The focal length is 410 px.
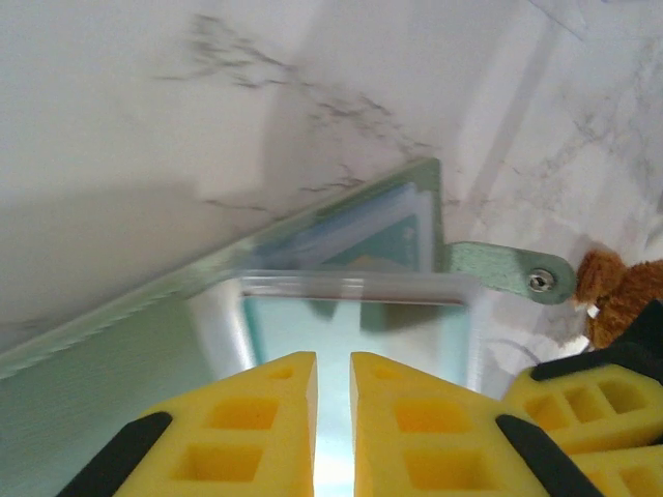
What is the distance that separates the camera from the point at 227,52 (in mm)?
89

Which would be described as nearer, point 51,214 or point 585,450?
point 51,214

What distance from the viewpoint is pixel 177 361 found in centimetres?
10.3

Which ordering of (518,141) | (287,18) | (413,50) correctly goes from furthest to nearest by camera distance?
(518,141) > (413,50) > (287,18)

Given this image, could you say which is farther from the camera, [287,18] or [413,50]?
[413,50]

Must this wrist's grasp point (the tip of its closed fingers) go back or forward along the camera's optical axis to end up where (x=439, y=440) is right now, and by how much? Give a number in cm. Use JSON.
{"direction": "back", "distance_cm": 3.8}

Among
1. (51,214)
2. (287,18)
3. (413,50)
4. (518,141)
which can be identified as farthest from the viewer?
(518,141)

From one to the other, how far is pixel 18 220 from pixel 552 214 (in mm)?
266

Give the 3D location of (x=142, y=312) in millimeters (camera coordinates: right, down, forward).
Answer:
(-43, 15, 93)

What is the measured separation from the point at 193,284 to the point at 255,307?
1.6cm

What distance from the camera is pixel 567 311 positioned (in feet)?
1.11

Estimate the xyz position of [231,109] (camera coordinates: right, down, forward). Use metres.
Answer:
(-0.023, -0.032, 0.094)

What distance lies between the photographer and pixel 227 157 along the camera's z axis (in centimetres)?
9.7

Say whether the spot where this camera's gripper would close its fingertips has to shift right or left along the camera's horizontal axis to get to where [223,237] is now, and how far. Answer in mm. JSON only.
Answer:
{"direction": "left", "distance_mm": 28}

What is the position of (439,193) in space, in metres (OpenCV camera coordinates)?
(0.044, -0.021, 0.161)

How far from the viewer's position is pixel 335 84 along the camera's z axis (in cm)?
11.2

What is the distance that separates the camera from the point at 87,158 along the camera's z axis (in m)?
0.08

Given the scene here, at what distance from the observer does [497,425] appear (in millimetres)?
60

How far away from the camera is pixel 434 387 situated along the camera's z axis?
72 mm

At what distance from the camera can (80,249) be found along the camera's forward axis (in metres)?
0.08

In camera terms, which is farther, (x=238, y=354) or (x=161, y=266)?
(x=238, y=354)

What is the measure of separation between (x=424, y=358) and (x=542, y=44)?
0.16 m

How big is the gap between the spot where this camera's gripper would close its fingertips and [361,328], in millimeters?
12

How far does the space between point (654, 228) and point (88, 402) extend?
620mm

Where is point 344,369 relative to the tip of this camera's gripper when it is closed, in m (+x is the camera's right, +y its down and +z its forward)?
(0.003, 0.001, 0.008)

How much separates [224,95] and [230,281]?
0.151 ft

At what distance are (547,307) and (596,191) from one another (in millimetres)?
94
